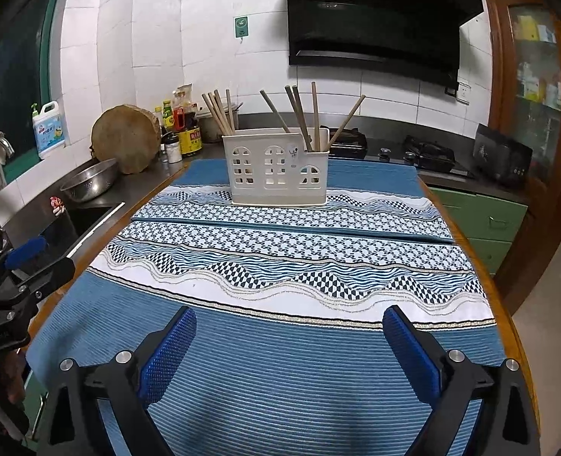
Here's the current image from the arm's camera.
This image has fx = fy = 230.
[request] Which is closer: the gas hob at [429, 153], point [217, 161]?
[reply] point [217, 161]
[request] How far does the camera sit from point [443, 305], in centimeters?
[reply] Point [443, 305] sits about 23.9cm away.
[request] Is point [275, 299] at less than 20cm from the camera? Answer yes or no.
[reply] no
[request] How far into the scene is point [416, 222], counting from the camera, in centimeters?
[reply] Roughly 38.8cm.
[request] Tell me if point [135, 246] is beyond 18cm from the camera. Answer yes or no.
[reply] yes
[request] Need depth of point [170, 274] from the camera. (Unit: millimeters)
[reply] Depth: 315mm.
